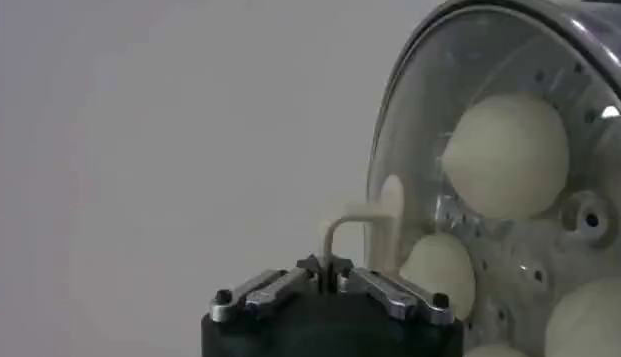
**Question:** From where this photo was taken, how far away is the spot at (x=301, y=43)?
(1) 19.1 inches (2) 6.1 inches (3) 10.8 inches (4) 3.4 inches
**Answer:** (1) 19.1 inches

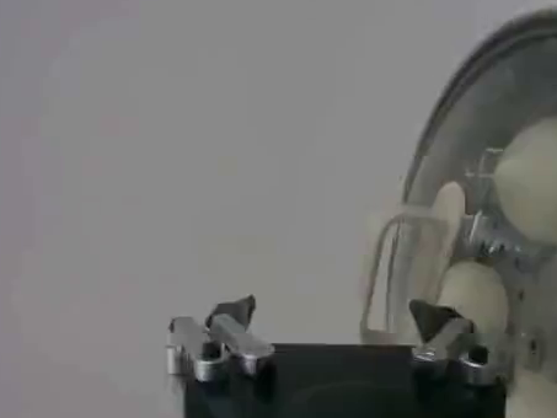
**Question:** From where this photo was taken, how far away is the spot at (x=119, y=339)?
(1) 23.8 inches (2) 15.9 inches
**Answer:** (1) 23.8 inches

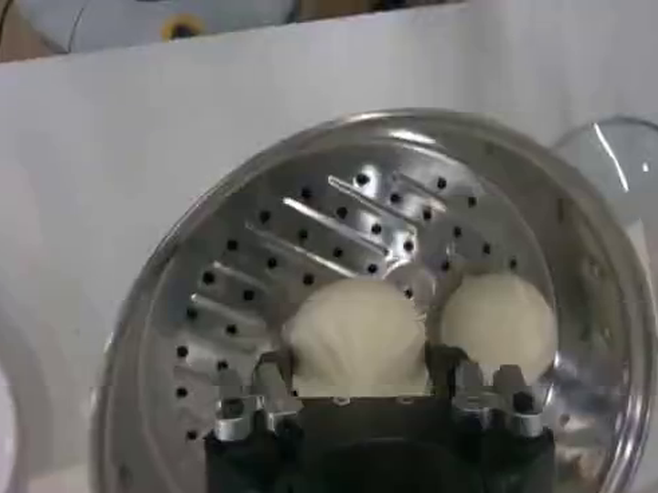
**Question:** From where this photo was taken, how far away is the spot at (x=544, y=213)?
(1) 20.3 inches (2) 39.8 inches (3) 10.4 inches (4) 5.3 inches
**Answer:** (3) 10.4 inches

